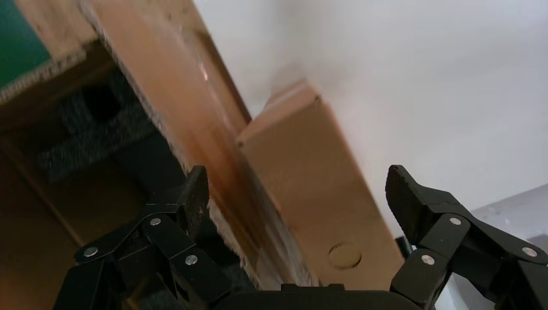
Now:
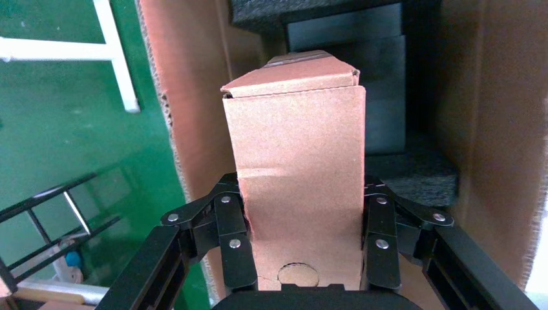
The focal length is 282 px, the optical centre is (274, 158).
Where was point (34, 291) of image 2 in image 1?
out of view
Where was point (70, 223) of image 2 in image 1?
out of view
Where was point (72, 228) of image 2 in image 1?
out of view
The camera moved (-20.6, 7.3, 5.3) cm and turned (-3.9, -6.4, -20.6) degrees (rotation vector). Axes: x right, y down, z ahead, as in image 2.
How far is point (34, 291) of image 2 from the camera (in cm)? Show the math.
Same point in image 1: out of view, so can't triangulate
Depth by eye ≈ 119.2 cm
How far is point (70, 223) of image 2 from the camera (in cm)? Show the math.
Same point in image 1: out of view, so can't triangulate
Depth by eye ≈ 150.9 cm
